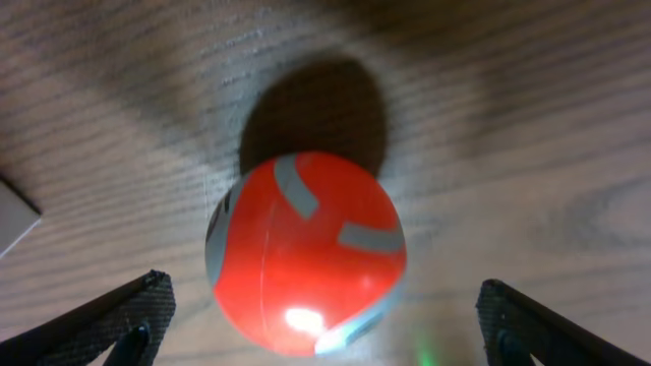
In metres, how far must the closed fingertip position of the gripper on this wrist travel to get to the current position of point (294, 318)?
0.015

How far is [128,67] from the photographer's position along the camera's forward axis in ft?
0.326

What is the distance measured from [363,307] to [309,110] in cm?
6.2

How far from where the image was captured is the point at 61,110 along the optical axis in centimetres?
10.6

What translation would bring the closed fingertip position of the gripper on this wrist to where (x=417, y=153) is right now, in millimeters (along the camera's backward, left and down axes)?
(-23, -34, -45)

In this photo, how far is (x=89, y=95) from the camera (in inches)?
4.09

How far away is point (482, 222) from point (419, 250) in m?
0.029

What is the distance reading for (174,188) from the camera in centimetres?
12.5

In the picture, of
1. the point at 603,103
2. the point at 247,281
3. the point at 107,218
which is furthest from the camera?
the point at 107,218

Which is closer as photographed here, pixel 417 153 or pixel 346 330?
pixel 346 330

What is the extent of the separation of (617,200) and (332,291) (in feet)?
0.422

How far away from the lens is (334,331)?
84mm

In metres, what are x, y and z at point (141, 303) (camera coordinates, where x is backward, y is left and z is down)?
(-0.082, 0.045, 0.030)

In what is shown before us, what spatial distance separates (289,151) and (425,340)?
0.466 ft

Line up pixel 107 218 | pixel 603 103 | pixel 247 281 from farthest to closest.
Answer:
pixel 107 218 > pixel 603 103 > pixel 247 281

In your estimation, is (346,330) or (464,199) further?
(464,199)

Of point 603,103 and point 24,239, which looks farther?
point 24,239

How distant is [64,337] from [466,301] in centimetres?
16.5

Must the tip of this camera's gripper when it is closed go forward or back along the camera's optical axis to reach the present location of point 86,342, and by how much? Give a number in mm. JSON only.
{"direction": "back", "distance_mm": 31}

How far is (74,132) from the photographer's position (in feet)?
0.365

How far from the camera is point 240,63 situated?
99mm

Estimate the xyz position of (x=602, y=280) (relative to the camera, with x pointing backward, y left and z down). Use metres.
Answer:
(-0.160, -0.137, 0.048)

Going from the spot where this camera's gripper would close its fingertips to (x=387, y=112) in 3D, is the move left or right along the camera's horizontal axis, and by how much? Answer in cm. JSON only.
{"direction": "right", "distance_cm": 2.1}

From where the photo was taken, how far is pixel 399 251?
9.3 cm

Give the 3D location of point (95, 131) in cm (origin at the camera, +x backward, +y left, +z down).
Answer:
(-11.1, 7.7, -1.7)

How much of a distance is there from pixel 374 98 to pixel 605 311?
0.587ft

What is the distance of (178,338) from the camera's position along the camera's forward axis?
0.182 metres
